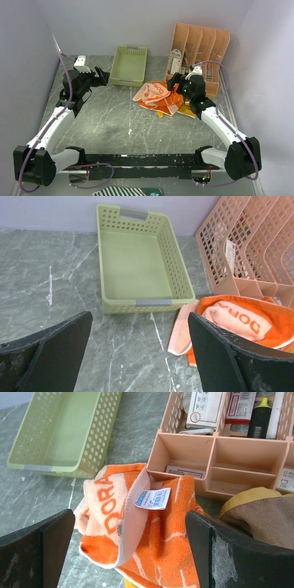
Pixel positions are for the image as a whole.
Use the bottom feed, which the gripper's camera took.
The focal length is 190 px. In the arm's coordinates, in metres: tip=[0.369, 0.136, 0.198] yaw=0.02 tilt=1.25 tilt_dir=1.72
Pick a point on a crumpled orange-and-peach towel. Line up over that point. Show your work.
Crumpled orange-and-peach towel: pixel (140, 531)
Where the gripper would land: (158, 529)
Error right in the image ~ -0.019 m
Error up in the image ~ -0.002 m
Image right, in the arm's axes = (cos(yaw), sin(yaw)) = (cos(0.02), sin(0.02)) = (1.000, 0.020)
Image up, in the arm's axes = (-sin(yaw), cos(yaw)) = (-0.020, 1.000)
Move = error right * image right + error up * image up = -0.019 * (1.000, 0.020) + (-0.002) * (-0.020, 1.000) = (-0.019, -0.002) m
Goal = tip + move = (0.369, 0.136) + (-0.019, -0.002) = (0.350, 0.134) m
Distance to move = sqrt((-0.019)**2 + (-0.002)**2) = 0.019 m
Lined up already (within 0.02 m)? 0.019 < 0.02, so yes
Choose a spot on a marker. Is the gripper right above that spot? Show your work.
Marker: pixel (260, 417)
Where the gripper would land: (158, 529)
Error right in the image ~ 0.155 m
Error up in the image ~ 0.182 m
Image right, in the arm's axes = (cos(yaw), sin(yaw)) = (cos(0.02), sin(0.02)) = (1.000, 0.020)
Image up, in the arm's axes = (-sin(yaw), cos(yaw)) = (-0.020, 1.000)
Move = error right * image right + error up * image up = 0.155 * (1.000, 0.020) + 0.182 * (-0.020, 1.000) = (0.151, 0.185) m
Goal = tip + move = (0.369, 0.136) + (0.151, 0.185) = (0.520, 0.321) m
Distance to move = sqrt(0.151**2 + 0.185**2) = 0.239 m
Lined up (within 0.02 m)? 0.239 >= 0.02, so no
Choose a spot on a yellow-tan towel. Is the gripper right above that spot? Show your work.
Yellow-tan towel: pixel (271, 518)
Where the gripper would land: (158, 529)
Error right in the image ~ 0.123 m
Error up in the image ~ 0.012 m
Image right, in the arm's axes = (cos(yaw), sin(yaw)) = (cos(0.02), sin(0.02)) = (1.000, 0.020)
Image up, in the arm's axes = (-sin(yaw), cos(yaw)) = (-0.020, 1.000)
Move = error right * image right + error up * image up = 0.123 * (1.000, 0.020) + 0.012 * (-0.020, 1.000) = (0.123, 0.014) m
Goal = tip + move = (0.369, 0.136) + (0.123, 0.014) = (0.492, 0.150) m
Distance to move = sqrt(0.123**2 + 0.014**2) = 0.124 m
Lined up (within 0.02 m)? 0.124 >= 0.02, so no
